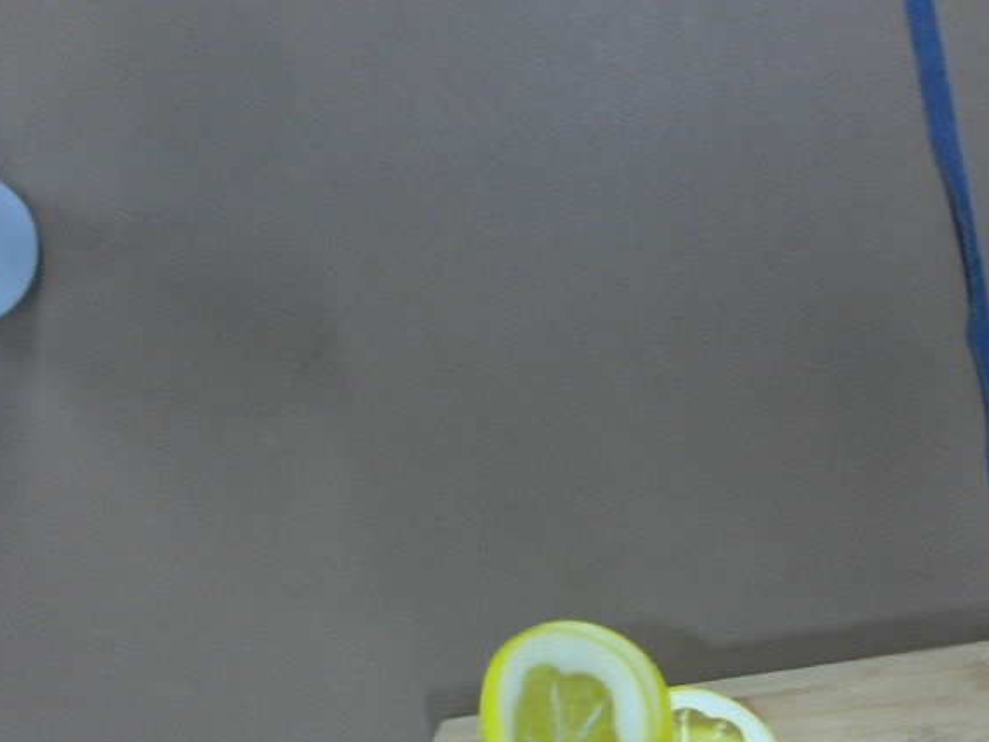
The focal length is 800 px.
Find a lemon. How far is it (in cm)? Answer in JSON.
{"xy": [576, 702], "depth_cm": 14.8}
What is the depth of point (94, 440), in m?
0.295
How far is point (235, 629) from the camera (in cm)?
28.9
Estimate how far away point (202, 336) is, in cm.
29.1
